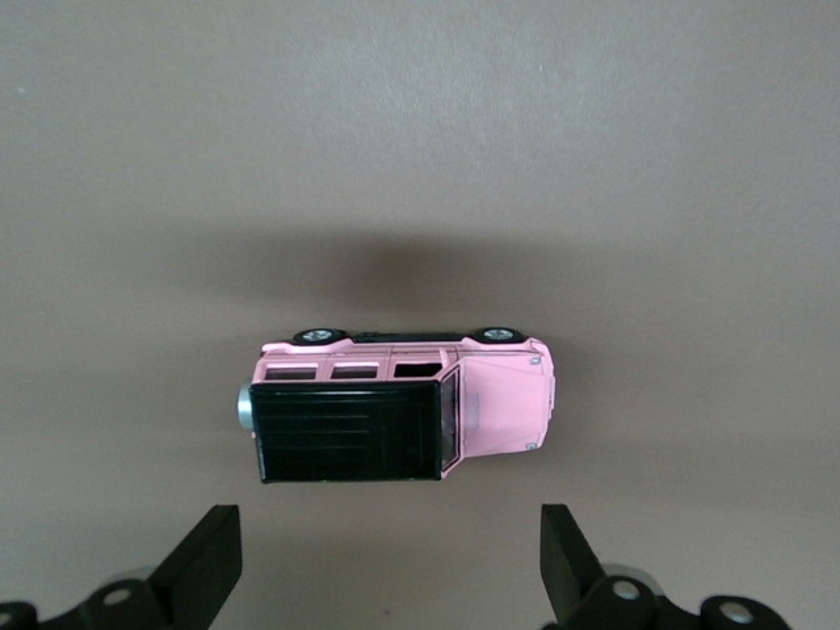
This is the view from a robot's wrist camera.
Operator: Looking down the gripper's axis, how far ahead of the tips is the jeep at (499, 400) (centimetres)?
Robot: The forward distance from the fingertips along the tool axis to the jeep at (499, 400) is 4.8 cm.
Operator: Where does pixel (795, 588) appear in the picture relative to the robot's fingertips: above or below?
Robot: In the picture, pixel (795, 588) is below the robot's fingertips.
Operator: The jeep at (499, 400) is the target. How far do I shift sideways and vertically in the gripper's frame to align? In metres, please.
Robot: Aligning the claw with the jeep at (499, 400) in gripper coordinates takes 0.041 m right and 0.025 m up.
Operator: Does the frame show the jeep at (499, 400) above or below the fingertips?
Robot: The jeep at (499, 400) appears above the fingertips in the frame.
